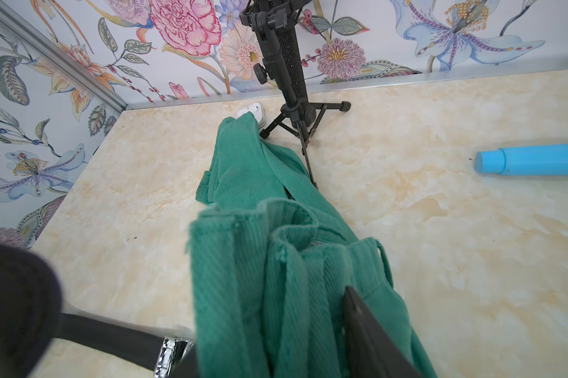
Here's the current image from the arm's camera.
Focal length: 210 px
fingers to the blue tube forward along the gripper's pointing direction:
158 mm
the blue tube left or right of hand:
Right
